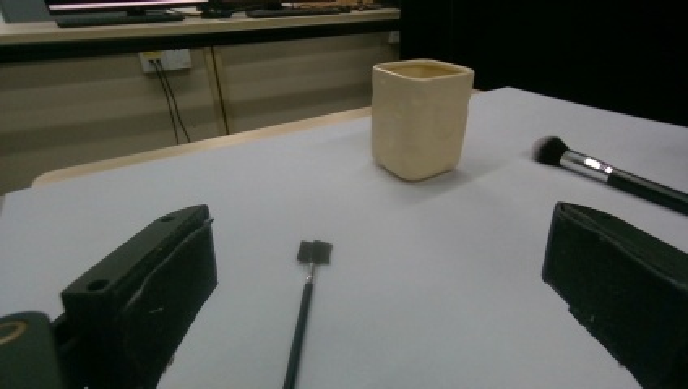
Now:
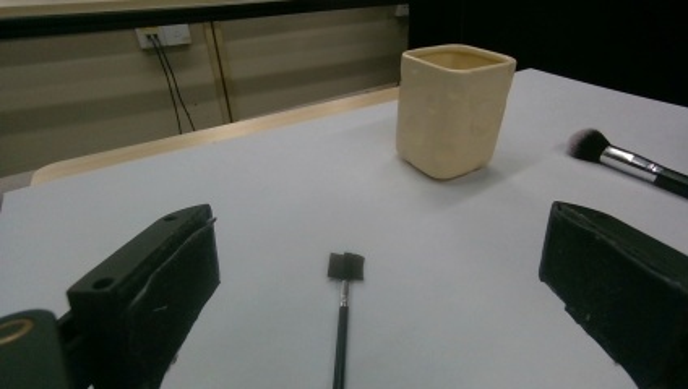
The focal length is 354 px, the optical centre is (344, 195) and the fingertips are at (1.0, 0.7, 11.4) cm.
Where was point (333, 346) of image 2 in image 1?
[295, 317]
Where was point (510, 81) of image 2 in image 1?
[469, 90]
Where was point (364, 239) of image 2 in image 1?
[334, 230]
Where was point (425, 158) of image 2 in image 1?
[396, 161]
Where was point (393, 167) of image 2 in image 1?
[369, 171]
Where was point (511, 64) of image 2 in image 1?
[470, 74]
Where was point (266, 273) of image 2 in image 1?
[243, 257]
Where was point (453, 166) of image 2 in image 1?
[421, 167]
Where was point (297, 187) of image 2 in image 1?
[279, 187]
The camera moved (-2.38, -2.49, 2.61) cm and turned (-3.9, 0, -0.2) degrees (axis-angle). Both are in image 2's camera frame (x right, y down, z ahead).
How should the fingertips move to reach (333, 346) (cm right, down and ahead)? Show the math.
Match in image 1: (295, 317)
Lens distortion: small
Without the rotation = (295, 317) rotated by (3.9, 0, 0.2) degrees = (296, 290)
Shift in y = 290 - 346 = -56 px
Pixels from centre = 290 - 195 = 95 px
Depth = (focal length · move down - pixels from centre · move ahead) / shift = (354 · (-2.49) - 95 · 2.61) / (-56) = (-881.46 - 247.95) / (-56) = -1129.41 / (-56) = 20.2 cm
Right of the camera = (x - centre x) · depth / focal length = (333 - 344) · 20.2 / 354 = -0.6 cm
Down from the camera = (y - centre y) · depth / focal length = (346 - 195) · 20.2 / 354 = 8.6 cm
Offset = (right, down, depth) - fingertips = (-0.6, 8.6, 20.2) - (1.0, 0.7, 11.4) = (-1.6, 7.9, 8.8) cm
Is that point where the fingertips would close? no
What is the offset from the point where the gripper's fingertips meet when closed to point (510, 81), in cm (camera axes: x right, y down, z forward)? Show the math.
Match in image 1: (469, 90)
Lens distortion: small
Without the rotation = (469, 90) rotated by (3.9, 0, 0.2) degrees = (472, 64)
Shift in x = 472 - 510 = -38 px
Pixels from centre = 472 - 344 = 128 px
Depth = (focal length · move right - pixels from centre · move ahead) / shift = (354 · (-2.38) - 128 · 2.61) / (-38) = (-842.52 - 334.08) / (-38) = -1176.6 / (-38) = 31.0 cm
Right of the camera = (x - centre x) · depth / focal length = (510 - 344) · 31.0 / 354 = 14.5 cm
Down from the camera = (y - centre y) · depth / focal length = (81 - 195) · 31.0 / 354 = -10.0 cm
Offset = (right, down, depth) - fingertips = (14.5, -10.0, 31.0) - (1.0, 0.7, 11.4) = (13.5, -10.7, 19.6) cm
Is that point where the fingertips would close? no
